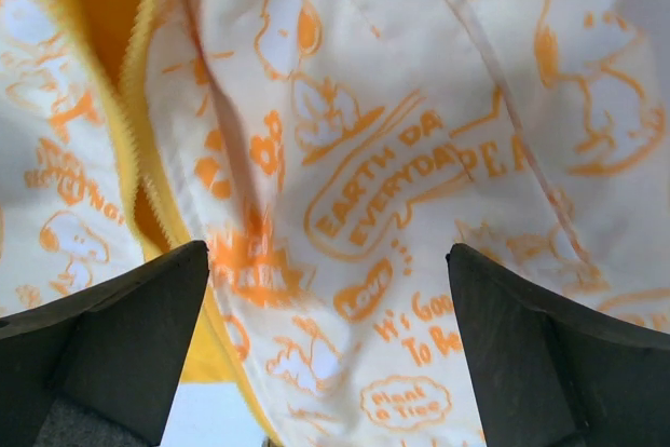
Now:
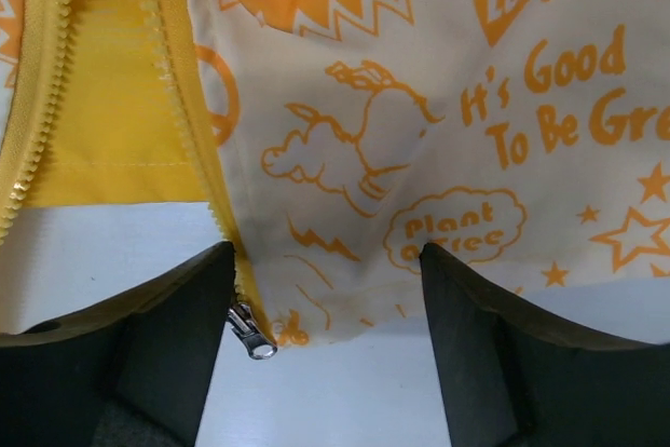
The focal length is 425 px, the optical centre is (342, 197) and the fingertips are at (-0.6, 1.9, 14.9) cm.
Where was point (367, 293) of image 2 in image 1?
[361, 442]
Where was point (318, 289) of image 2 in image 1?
[324, 438]
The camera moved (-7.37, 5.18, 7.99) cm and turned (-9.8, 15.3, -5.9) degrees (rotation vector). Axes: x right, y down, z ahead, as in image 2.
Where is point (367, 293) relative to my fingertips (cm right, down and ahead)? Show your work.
Same point in image 1: (361, 442)
Lens distortion: small
With the camera's turn undone = (361, 442) rotated by (9.8, -15.3, 5.9) degrees = (228, 353)
Shift in x = 228 − 367 = -139 px
Pixels from centre = 228 − 342 = -114 px
Depth = (focal length × move right − pixels from centre × move ahead) ÷ shift = (425 × (-7.37) − (-114) × 7.99) ÷ (-139) = (-3132.25 − (-910.86)) ÷ (-139) = -2221.39 ÷ (-139) = 16.0 cm
Right of the camera = (x − centre x) × depth ÷ focal length = (367 − 342) × 16.0 ÷ 425 = 0.9 cm
Down from the camera = (y − centre y) × depth ÷ focal length = (293 − 197) × 16.0 ÷ 425 = 3.6 cm
From the fingertips = (right, down, depth) − fingertips = (0.9, 3.6, 16.0) − (-0.6, 1.9, 14.9) = (1.5, 1.7, 1.1) cm
Between the fingers? no
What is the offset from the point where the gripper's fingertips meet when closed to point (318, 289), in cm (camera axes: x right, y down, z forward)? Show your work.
Same point in image 1: (324, 438)
Lens distortion: small
With the camera's turn undone = (324, 438) rotated by (9.8, -15.3, 5.9) degrees = (191, 351)
Shift in x = 191 − 318 = -127 px
Pixels from centre = 191 − 342 = -151 px
Depth = (focal length × move right − pixels from centre × move ahead) ÷ shift = (425 × (-7.37) − (-151) × 7.99) ÷ (-127) = (-3132.25 − (-1206.49)) ÷ (-127) = -1925.76 ÷ (-127) = 15.2 cm
Right of the camera = (x − centre x) × depth ÷ focal length = (318 − 342) × 15.2 ÷ 425 = -0.9 cm
Down from the camera = (y − centre y) × depth ÷ focal length = (289 − 197) × 15.2 ÷ 425 = 3.3 cm
From the fingertips = (right, down, depth) − fingertips = (-0.9, 3.3, 15.2) − (-0.6, 1.9, 14.9) = (-0.3, 1.4, 0.3) cm
Between the fingers? maybe
